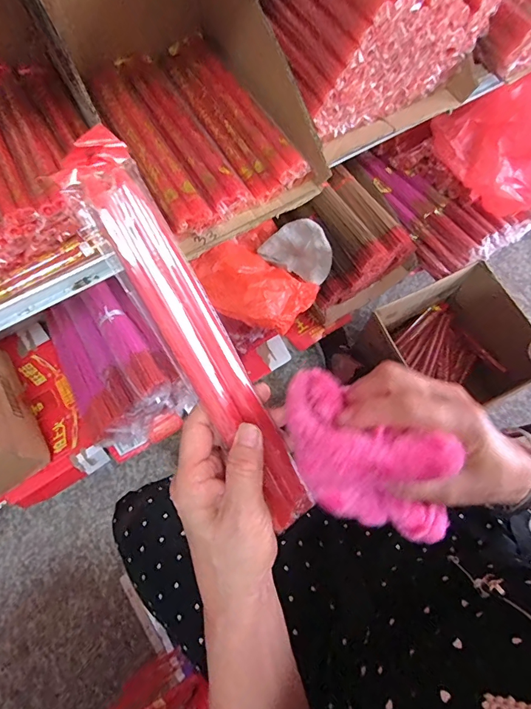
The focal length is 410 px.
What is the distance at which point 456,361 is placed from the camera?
1.173m

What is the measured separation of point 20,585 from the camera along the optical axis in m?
1.121

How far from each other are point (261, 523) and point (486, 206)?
3.452 ft

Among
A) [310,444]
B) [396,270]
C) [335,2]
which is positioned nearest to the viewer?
[310,444]

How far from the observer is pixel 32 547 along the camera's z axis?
1145 mm

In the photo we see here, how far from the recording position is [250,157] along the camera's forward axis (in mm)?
594

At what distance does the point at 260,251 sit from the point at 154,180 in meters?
0.460

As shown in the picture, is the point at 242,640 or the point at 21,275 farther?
the point at 21,275

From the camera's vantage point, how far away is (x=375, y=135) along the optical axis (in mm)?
653

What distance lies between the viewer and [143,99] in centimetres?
61.9

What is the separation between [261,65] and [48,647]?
1.395 m

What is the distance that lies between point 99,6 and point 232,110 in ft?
0.806

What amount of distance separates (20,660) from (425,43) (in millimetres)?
1585

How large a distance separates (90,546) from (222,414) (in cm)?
107.5

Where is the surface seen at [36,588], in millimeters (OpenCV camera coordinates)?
(-607, 620, 1112)

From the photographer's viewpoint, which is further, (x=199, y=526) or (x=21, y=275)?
(x=21, y=275)

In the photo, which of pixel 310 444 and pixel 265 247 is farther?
pixel 265 247

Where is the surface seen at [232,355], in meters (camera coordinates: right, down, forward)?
(-0.021, 0.000, 0.267)

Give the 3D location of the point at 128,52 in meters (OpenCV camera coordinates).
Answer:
(-0.227, -0.500, 0.661)

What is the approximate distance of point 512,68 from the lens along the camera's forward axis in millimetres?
690

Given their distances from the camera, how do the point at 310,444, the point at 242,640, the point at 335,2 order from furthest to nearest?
the point at 335,2 → the point at 242,640 → the point at 310,444

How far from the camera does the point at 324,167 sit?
58.4 cm

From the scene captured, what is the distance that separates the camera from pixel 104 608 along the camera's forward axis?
1.087 metres
